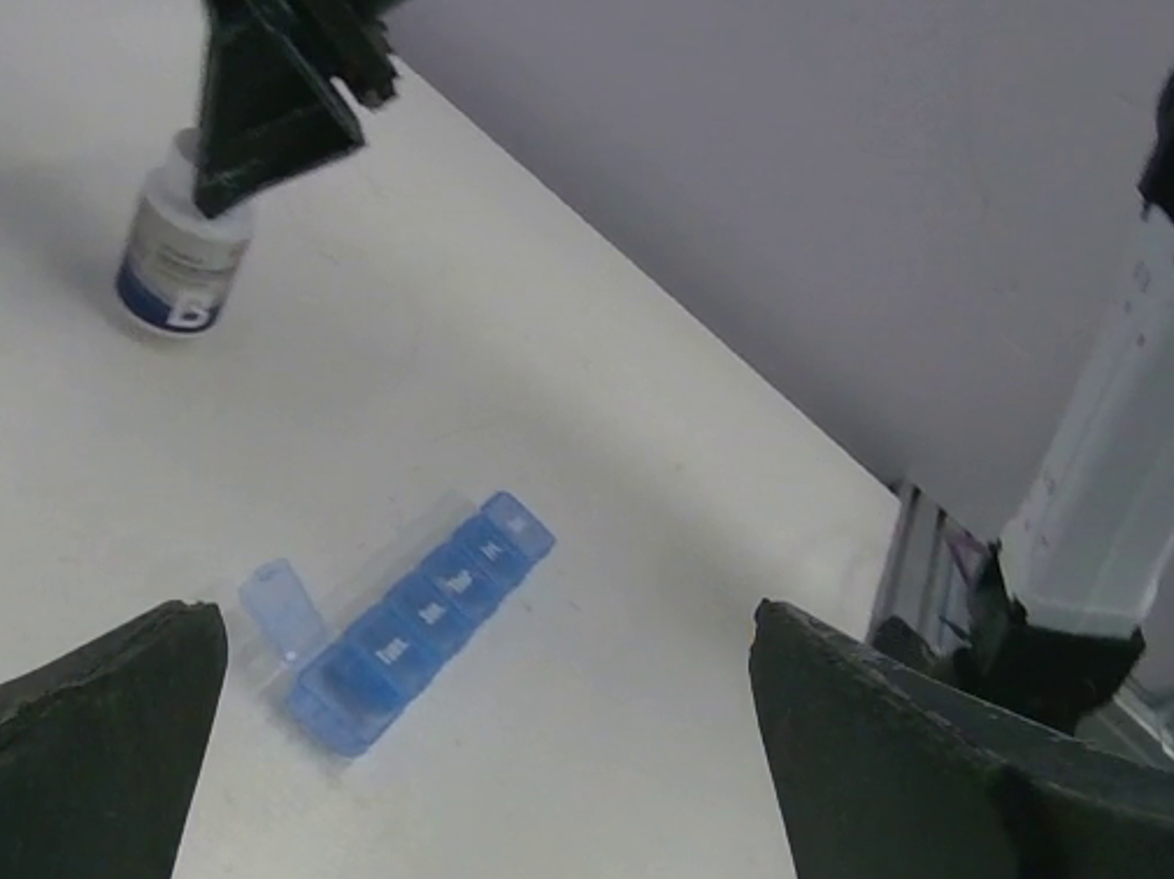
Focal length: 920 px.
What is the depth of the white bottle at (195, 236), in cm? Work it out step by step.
True span ≈ 4.9 cm
Edge pixels: (136, 217), (241, 252)
Span in the image = √((241 - 136)² + (252 - 217)²) = 111 px
Distance from the camera = focal length × true span / span in the image = 920 × 4.9 / 111 = 40.6 cm
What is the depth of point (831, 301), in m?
0.76
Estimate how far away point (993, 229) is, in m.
0.68
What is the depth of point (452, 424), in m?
0.52
